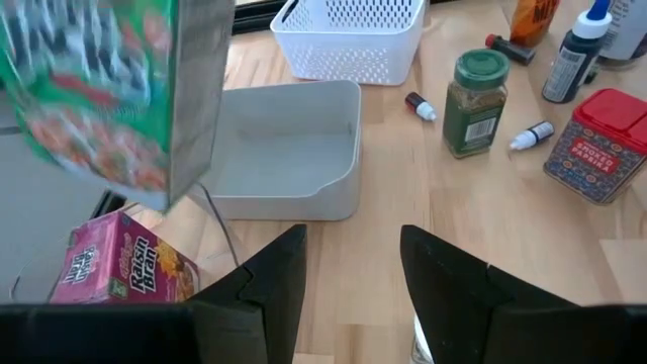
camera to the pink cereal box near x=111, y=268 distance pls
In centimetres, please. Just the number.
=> 22.5
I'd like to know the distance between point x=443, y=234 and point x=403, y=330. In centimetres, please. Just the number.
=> 9.9
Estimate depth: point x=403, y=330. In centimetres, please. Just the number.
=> 27.8
